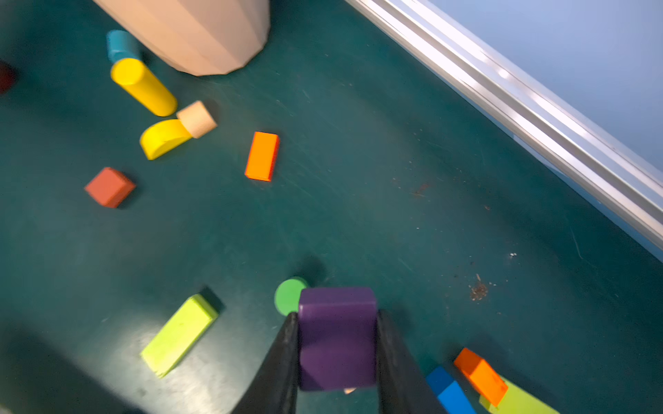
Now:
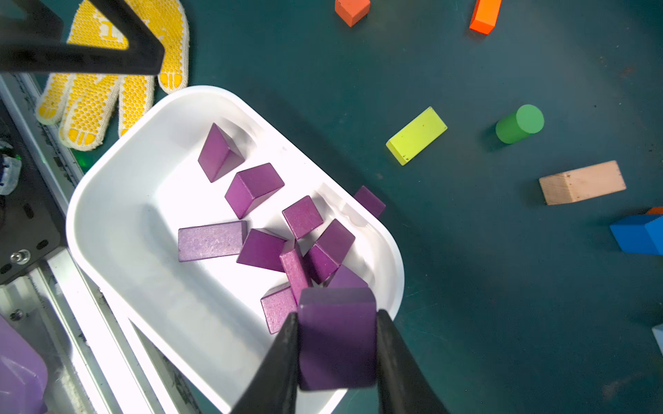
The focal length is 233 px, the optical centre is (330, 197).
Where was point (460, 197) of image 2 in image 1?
hidden
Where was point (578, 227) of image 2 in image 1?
hidden
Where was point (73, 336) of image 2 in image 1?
out of view
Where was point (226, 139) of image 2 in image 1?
out of view
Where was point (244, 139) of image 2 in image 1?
out of view
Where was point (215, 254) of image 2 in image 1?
out of view
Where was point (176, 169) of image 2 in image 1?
out of view
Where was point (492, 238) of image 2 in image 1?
out of view
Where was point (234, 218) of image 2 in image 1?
out of view
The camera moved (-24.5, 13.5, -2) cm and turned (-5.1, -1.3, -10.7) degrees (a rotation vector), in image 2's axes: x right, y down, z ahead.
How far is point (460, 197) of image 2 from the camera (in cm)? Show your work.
Match in image 1: hidden, so can't triangulate
Depth ≈ 25.7 cm
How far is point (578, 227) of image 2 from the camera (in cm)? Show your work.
Match in image 1: hidden, so can't triangulate
Depth ≈ 25.8 cm
